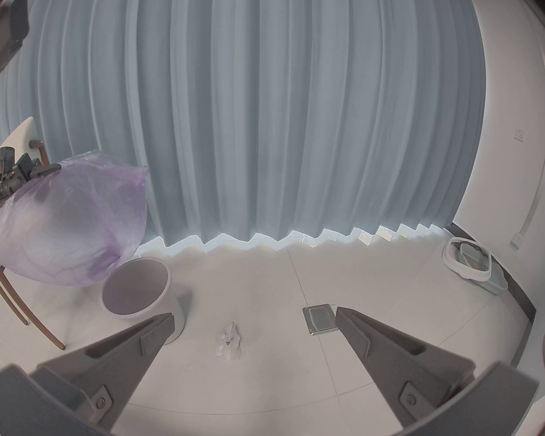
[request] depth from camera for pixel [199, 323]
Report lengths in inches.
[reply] About 20.8 inches
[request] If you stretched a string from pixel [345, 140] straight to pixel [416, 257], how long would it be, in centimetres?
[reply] About 73.2 centimetres
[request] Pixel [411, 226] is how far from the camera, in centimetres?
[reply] About 102.3 centimetres
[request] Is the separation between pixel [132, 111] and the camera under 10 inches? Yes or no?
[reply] No
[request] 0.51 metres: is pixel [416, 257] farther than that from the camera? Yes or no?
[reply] Yes
